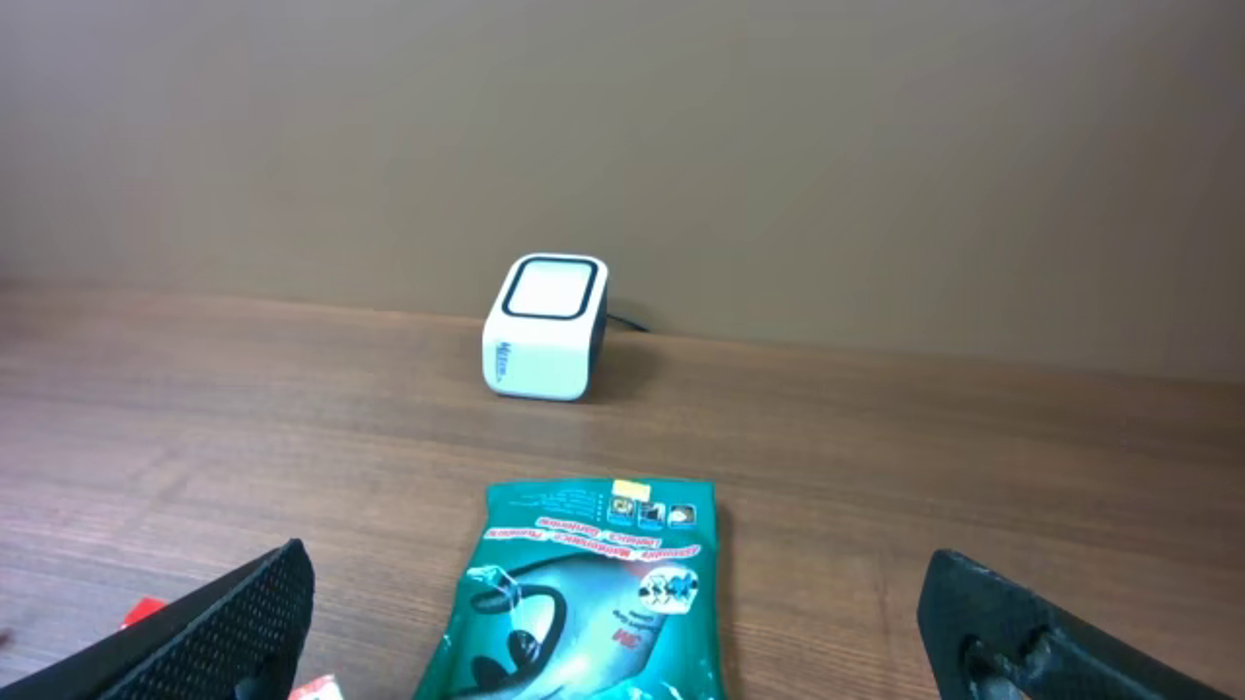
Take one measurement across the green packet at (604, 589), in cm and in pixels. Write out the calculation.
Actual span ≈ 12.7 cm
Endpoints: (458, 589), (714, 589)
Span in the image = 714 − 458 = 256 px
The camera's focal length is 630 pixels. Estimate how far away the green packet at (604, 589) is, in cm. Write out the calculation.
Depth = focal length × actual span / span in the image = 630 × 12.7 / 256 = 31.3 cm
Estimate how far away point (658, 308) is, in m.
0.636
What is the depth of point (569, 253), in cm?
63.3
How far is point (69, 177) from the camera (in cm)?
71.7
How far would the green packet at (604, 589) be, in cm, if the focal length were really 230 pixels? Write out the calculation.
Depth = focal length × actual span / span in the image = 230 × 12.7 / 256 = 11.4 cm
